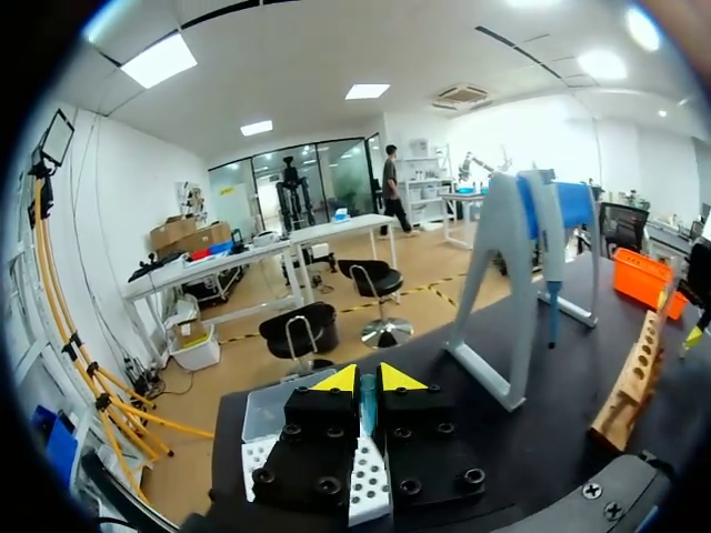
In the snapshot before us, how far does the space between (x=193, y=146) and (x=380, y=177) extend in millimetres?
4394

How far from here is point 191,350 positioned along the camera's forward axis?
134.5cm

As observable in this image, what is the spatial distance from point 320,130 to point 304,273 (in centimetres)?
473.4

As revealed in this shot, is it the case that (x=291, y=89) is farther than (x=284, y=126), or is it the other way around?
(x=284, y=126)

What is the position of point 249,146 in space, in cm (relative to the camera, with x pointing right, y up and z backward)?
(-277.3, 312.0, -443.3)

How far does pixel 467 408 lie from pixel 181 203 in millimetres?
4352

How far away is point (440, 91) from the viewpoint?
2.94 m

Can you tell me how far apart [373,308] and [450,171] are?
3999mm

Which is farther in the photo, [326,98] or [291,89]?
[326,98]

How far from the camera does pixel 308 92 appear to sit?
2598 mm

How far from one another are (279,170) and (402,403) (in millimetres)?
5916

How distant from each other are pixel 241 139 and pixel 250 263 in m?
2.72

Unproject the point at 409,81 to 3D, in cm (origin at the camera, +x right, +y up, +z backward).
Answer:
(63.2, 292.6, -256.3)

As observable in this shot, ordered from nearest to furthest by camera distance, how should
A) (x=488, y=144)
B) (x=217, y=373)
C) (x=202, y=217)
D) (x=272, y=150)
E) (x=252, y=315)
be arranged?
(x=217, y=373), (x=252, y=315), (x=202, y=217), (x=488, y=144), (x=272, y=150)

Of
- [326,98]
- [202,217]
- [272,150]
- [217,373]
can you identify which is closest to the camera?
[217,373]

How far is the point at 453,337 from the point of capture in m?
0.34

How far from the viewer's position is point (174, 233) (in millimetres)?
2106

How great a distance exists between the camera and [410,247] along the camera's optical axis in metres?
3.54

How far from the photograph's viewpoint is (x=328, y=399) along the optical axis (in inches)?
3.10

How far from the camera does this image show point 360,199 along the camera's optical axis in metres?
5.80

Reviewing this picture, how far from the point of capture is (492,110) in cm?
344.9

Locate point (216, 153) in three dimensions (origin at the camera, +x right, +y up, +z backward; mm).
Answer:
(-3532, 2913, -4124)
